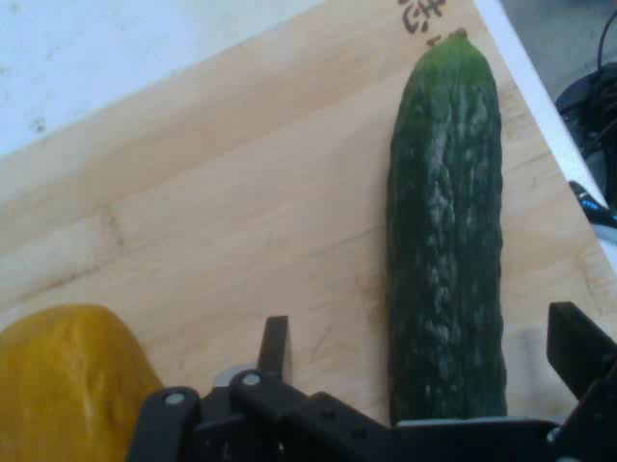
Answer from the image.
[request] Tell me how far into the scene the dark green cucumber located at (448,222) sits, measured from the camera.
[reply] It's about 0.191 meters away.
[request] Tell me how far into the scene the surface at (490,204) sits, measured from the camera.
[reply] It's about 0.196 meters away.
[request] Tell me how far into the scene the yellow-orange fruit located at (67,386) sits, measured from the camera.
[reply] It's about 0.197 meters away.
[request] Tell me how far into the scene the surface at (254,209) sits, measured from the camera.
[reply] It's about 0.246 meters away.
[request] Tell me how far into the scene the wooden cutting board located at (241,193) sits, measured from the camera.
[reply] It's about 0.248 meters away.
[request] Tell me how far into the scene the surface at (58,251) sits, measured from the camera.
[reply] It's about 0.260 meters away.
